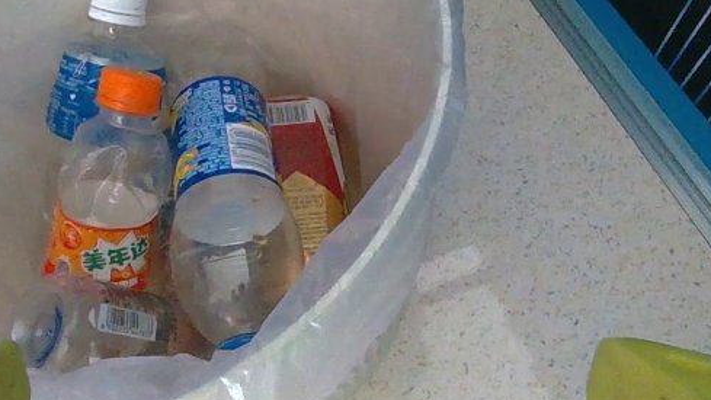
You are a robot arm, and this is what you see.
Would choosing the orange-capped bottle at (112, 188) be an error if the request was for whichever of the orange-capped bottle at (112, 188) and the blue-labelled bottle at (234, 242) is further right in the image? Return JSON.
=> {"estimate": "yes"}
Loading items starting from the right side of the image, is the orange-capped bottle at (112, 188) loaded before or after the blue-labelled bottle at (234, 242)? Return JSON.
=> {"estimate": "after"}
